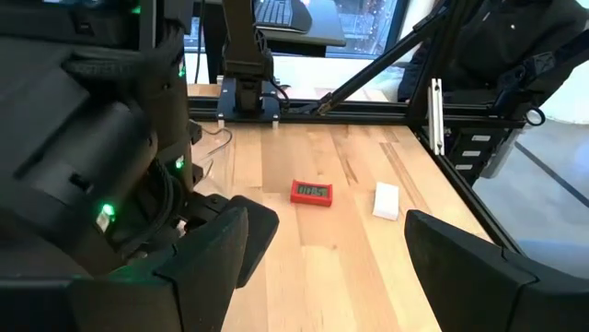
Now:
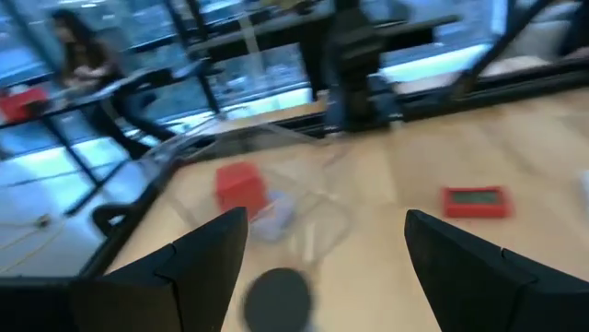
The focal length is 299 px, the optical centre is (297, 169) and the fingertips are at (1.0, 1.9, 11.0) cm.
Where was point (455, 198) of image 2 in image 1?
[299, 189]
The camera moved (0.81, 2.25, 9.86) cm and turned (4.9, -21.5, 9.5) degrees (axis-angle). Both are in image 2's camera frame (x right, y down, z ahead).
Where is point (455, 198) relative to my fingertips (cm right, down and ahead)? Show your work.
Same point in image 1: (299, 189)
Lens distortion: small
Corrected for the turn = (299, 189) rotated by (-4.9, 21.5, -9.5) degrees = (423, 207)
Disparity in x = 423 − 455 = -32 px
Pixels from centre = 423 − 297 = 126 px
Depth = (focal length × move right − pixels from centre × move ahead) ÷ disparity = (299 × 0.81 − 126 × 9.86) ÷ (-32) = (242.19 − 1242.36) ÷ (-32) = -1000.17 ÷ (-32) = 31.3 cm
Right of the camera = (x − centre x) × depth ÷ focal length = (455 − 297) × 31.3 ÷ 299 = 16.5 cm
Down from the camera = (y − centre y) × depth ÷ focal length = (198 − 169) × 31.3 ÷ 299 = 3.0 cm
Offset = (right, down, depth) − fingertips = (16.5, 3.0, 31.3) − (1.0, 1.9, 11.0) = (15.5, 1.1, 20.3) cm
If I closed now, would that point be between the fingertips? no
